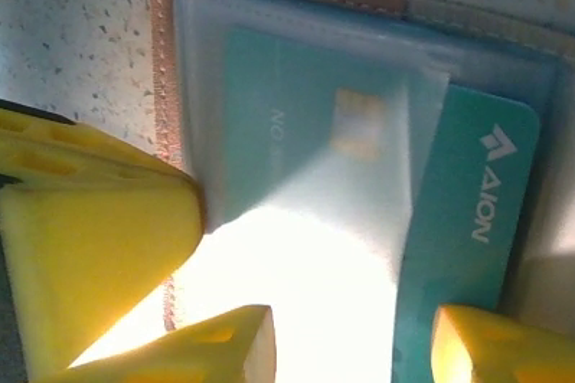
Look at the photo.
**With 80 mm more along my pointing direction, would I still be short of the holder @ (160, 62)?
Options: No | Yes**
No

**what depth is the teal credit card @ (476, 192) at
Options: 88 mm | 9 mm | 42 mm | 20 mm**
88 mm

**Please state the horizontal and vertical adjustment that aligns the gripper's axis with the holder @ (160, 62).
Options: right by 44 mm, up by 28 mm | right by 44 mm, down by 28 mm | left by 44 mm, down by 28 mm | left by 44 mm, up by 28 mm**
left by 44 mm, up by 28 mm

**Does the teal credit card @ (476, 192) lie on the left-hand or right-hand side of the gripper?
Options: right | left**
right

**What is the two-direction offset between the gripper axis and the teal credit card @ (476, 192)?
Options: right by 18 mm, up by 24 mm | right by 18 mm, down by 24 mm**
right by 18 mm, up by 24 mm

